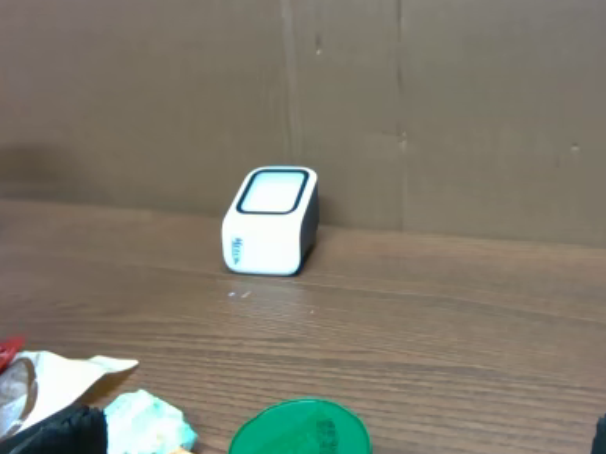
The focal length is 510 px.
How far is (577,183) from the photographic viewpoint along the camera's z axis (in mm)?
539

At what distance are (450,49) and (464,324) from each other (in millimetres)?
303

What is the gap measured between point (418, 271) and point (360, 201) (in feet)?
0.510

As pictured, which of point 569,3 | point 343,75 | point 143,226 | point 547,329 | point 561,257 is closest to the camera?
point 547,329

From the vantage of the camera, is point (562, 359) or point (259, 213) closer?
point (562, 359)

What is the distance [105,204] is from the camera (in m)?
0.876

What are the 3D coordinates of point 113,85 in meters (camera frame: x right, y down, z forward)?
(-0.273, -0.206, 0.776)

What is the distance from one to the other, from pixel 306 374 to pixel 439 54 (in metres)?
0.375

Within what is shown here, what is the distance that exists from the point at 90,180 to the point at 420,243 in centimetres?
56.7

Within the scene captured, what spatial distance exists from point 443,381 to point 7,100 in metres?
0.850

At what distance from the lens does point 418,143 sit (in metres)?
0.603

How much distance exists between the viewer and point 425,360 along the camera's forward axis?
40.1cm

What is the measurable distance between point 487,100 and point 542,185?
0.115 metres

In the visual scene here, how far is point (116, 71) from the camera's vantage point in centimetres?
76.3

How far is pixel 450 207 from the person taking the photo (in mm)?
615

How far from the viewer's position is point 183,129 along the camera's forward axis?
2.452 ft

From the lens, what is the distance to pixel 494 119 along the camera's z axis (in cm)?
55.5

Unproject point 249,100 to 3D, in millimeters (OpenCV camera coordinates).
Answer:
(-68, -165, 682)

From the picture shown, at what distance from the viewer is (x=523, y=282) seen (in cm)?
49.9

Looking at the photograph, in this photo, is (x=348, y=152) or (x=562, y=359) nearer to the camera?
(x=562, y=359)

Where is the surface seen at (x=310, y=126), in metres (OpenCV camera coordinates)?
(0.012, -0.129, 0.656)

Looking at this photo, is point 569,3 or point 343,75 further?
point 343,75

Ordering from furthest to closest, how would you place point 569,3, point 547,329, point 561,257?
point 561,257 → point 569,3 → point 547,329
